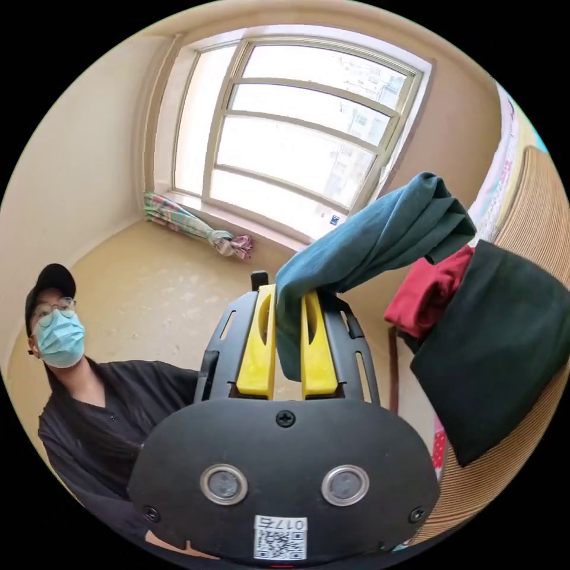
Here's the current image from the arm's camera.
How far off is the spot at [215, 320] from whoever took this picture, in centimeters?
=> Approximately 110.6 cm.
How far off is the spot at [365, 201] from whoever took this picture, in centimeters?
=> Approximately 98.6 cm.
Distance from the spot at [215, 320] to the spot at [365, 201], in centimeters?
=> It comes to 134.8 cm.
